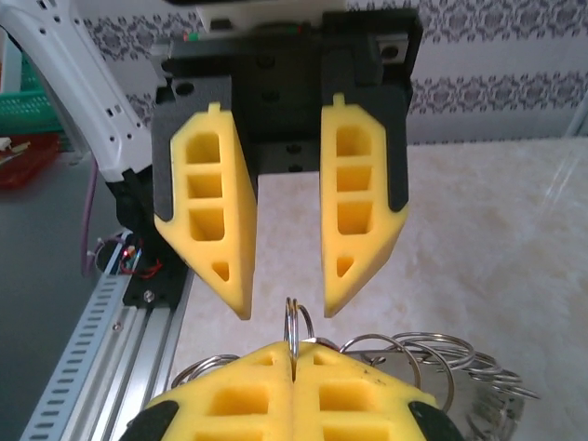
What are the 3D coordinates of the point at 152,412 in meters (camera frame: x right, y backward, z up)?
(-0.024, -0.061, -0.033)

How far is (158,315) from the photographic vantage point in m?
0.45

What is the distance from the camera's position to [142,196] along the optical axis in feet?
1.37

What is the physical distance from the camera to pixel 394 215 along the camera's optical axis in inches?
4.24

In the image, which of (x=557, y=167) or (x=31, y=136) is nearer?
(x=557, y=167)

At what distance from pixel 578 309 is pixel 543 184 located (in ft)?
0.83

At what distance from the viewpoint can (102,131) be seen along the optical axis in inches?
15.00

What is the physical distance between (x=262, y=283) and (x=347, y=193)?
0.38 m

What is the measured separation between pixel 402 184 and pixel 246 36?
0.240 feet

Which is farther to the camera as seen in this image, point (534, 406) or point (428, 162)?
point (428, 162)

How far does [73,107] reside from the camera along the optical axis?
36.9 centimetres

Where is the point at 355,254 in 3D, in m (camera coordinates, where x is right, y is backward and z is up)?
(0.018, -0.106, -0.010)

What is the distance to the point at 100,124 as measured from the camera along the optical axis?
1.241 ft

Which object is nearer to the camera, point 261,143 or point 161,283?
point 261,143

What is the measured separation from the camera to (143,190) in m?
0.42

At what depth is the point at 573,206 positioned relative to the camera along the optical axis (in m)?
0.55

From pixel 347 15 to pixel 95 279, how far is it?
1.613ft
